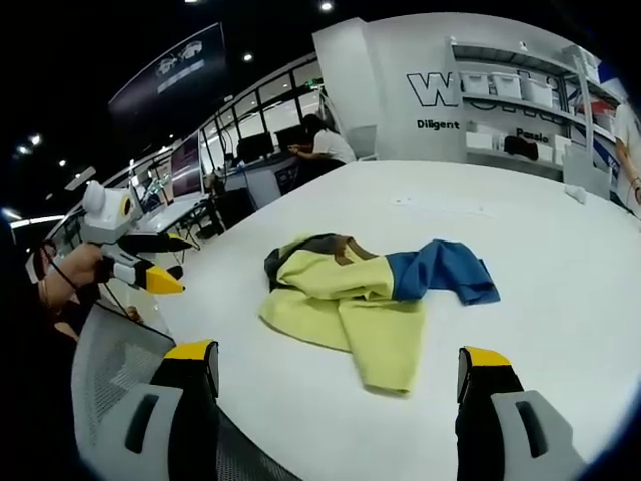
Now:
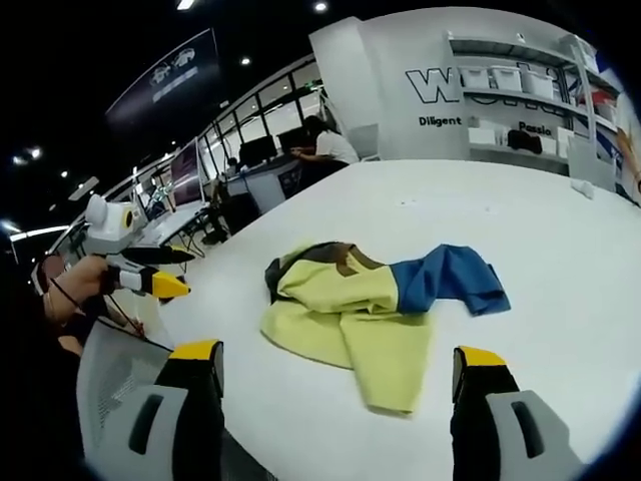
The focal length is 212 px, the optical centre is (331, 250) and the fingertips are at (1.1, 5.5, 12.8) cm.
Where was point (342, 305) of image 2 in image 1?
[339, 291]
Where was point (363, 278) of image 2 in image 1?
[359, 266]
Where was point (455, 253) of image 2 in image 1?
[448, 247]
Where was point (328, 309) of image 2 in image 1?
[326, 295]
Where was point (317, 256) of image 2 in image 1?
[316, 246]
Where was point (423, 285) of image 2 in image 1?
[417, 274]
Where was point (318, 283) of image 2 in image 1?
[317, 271]
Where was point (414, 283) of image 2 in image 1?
[408, 272]
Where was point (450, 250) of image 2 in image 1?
[443, 244]
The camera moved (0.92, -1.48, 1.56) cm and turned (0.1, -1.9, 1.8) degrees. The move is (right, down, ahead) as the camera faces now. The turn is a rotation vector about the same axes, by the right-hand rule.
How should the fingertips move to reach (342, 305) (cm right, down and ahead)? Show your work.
In image 1: (339, 291)
Lens distortion: small
Without the rotation = (339, 291) rotated by (-0.1, 1.9, -1.8) degrees = (347, 291)
Parallax in y = 291 − 305 = -14 px
Pixels from centre = 291 − 250 = 41 px
Depth = (focal length × move down − pixels from centre × move ahead) ÷ parallax = (212 × (-1.48) − 41 × 1.56) ÷ (-14) = (-313.76 − 63.96) ÷ (-14) = -377.72 ÷ (-14) = 27.0 cm
Right of the camera = (x − centre x) × depth ÷ focal length = (342 − 331) × 27.0 ÷ 212 = 1.4 cm
Down from the camera = (y − centre y) × depth ÷ focal length = (305 − 250) × 27.0 ÷ 212 = 7.0 cm
Offset = (right, down, depth) − fingertips = (1.4, 7.0, 27.0) − (1.1, 5.5, 12.8) = (0.3, 1.5, 14.2) cm
Between the fingers? no
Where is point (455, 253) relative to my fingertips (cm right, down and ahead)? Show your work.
In image 1: (448, 247)
Lens distortion: noticeable, but triangulation still works here
Without the rotation = (448, 247) rotated by (-0.1, 1.9, -1.8) degrees = (457, 243)
Parallax in y = 243 − 253 = -10 px
Pixels from centre = 243 − 250 = -7 px
Depth = (focal length × move down − pixels from centre × move ahead) ÷ parallax = (212 × (-1.48) − (-7) × 1.56) ÷ (-10) = (-313.76 − (-10.92)) ÷ (-10) = -302.84 ÷ (-10) = 30.3 cm
Right of the camera ≈ 20.0 cm
Down from the camera ≈ 0.4 cm
Offset = (right, down, depth) − fingertips = (20.0, 0.4, 30.3) − (1.1, 5.5, 12.8) = (18.9, -5.1, 17.5) cm
Between the fingers? no
